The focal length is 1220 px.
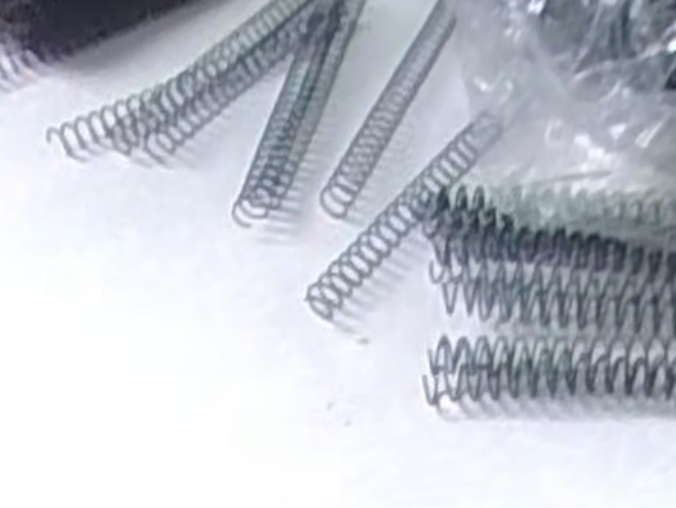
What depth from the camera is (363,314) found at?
438 mm

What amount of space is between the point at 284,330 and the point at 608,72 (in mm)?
147

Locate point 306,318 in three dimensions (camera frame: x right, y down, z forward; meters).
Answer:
(-0.011, 0.023, 0.434)

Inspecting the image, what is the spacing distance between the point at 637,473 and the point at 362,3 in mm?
282

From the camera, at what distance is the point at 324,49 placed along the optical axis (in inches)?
22.22

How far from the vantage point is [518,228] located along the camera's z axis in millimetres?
437

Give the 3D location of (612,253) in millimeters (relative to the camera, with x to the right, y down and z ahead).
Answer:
(98, 0, 434)

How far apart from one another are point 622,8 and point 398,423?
17.1cm

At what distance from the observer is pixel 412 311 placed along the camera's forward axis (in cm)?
42.9

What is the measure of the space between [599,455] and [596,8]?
169 mm

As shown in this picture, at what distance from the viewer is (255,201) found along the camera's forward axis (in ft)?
1.562

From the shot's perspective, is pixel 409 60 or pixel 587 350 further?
pixel 409 60

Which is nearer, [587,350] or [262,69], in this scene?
[587,350]

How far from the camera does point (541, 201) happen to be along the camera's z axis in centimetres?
42.9

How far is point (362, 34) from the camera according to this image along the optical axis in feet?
1.867

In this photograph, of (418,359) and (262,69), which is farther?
(262,69)

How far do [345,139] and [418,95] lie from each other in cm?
4.8

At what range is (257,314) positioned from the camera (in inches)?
17.35

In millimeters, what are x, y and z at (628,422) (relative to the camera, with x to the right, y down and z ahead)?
(94, 54, 392)

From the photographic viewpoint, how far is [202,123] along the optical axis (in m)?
0.521

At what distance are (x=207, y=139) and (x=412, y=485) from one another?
0.201m
